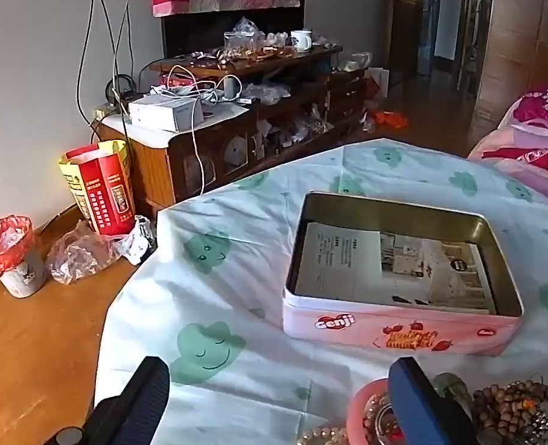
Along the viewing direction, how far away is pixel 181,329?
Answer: Estimated at 27.2 centimetres.
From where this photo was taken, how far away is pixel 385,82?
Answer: Roughly 281.5 centimetres from the viewpoint.
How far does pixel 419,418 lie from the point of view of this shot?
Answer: That's 7.9 centimetres.
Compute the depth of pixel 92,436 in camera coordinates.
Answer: 6.6 centimetres or so.
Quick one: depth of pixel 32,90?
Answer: The camera is 108.0 centimetres from pixel 32,90.
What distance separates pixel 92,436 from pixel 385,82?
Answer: Somewhere around 315.0 centimetres.
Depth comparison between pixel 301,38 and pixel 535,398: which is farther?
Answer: I'd go with pixel 301,38.
